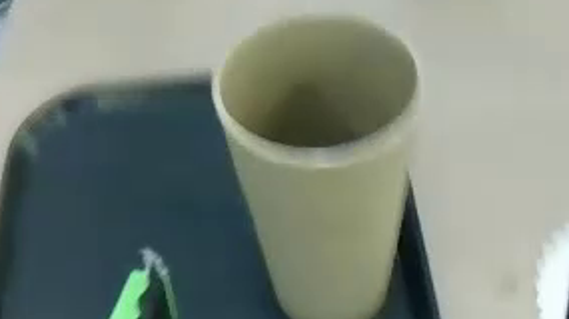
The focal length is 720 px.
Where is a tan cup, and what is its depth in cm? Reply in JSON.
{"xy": [316, 96], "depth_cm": 34.0}
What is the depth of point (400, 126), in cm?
27.3
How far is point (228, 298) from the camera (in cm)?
39.3
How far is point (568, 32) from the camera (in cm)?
55.8
